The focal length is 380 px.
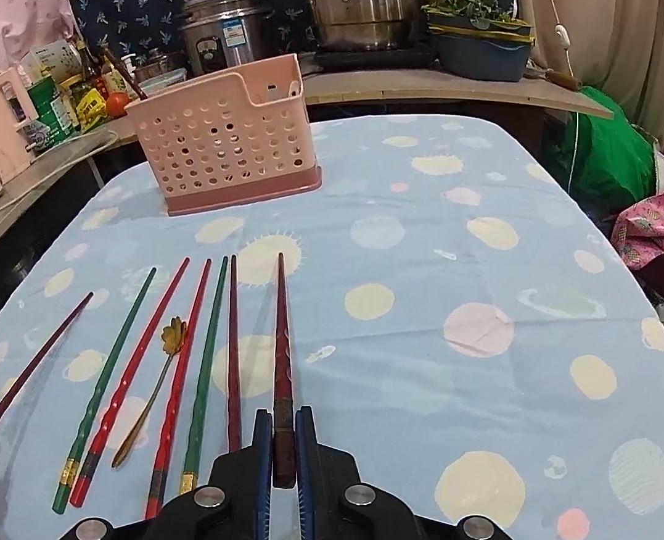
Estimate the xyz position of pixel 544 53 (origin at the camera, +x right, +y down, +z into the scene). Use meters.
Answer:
(0.655, -0.677, 0.892)

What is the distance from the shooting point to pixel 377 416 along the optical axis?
19.9cm

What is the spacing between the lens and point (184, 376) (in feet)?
0.769

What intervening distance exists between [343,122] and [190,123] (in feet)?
0.970

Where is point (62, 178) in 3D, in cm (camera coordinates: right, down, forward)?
(-53.7, -21.2, 62.6)

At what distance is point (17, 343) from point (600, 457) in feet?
1.621

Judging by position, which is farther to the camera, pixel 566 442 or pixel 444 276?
pixel 444 276

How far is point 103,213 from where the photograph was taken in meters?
0.481

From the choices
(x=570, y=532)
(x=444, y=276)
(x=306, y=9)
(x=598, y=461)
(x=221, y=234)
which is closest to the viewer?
(x=570, y=532)

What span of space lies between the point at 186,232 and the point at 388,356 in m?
0.259

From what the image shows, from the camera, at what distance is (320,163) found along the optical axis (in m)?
0.461

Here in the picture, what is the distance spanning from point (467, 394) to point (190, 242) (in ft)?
0.961

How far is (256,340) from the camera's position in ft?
0.830

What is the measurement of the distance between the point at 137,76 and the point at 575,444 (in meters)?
1.315

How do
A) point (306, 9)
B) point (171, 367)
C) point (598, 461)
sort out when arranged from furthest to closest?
1. point (306, 9)
2. point (171, 367)
3. point (598, 461)

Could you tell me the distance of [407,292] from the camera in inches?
10.56

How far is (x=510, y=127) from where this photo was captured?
0.717 m

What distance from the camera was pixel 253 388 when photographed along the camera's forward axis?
223 millimetres

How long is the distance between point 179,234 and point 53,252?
0.711 ft

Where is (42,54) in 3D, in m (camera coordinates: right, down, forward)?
(-0.883, -0.757, 0.824)

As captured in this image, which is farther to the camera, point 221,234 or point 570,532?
point 221,234

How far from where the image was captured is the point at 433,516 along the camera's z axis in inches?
5.92
